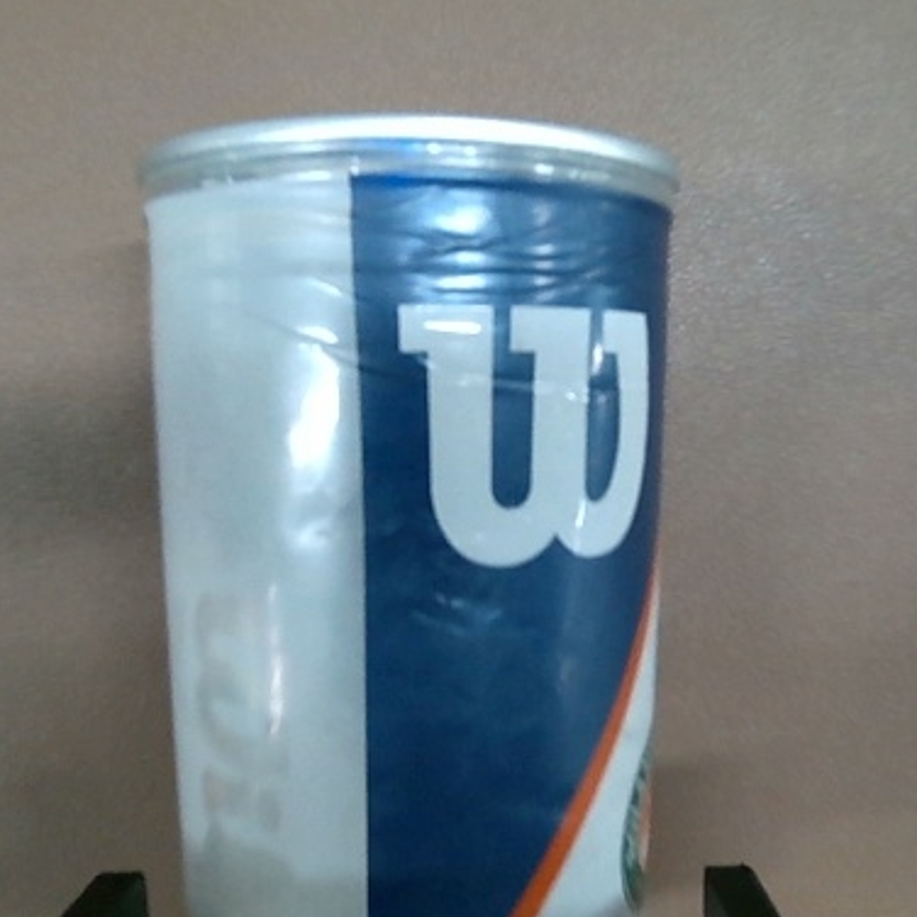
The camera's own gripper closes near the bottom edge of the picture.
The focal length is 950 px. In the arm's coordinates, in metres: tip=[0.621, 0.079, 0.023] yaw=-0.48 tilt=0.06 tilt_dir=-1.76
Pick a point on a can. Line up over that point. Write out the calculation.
Can: pixel (413, 306)
Where the gripper would land: (429, 886)
Error right in the image ≈ 0.002 m
Error up in the image ≈ 0.094 m
Image right, in the arm's axes = (cos(yaw), sin(yaw)) = (cos(-0.48), sin(-0.48)) = (0.887, -0.462)
Image up, in the arm's axes = (-sin(yaw), cos(yaw)) = (0.462, 0.887)
Move = error right × image right + error up × image up = 0.002 × (0.887, -0.462) + 0.094 × (0.462, 0.887) = (0.045, 0.082) m
Goal = tip + move = (0.621, 0.079) + (0.045, 0.082) = (0.666, 0.161) m
Distance to move = √(0.045² + 0.082²) = 0.094 m
Lined up before moving (within 0.02 m)? 0.094 ≥ 0.02, so no
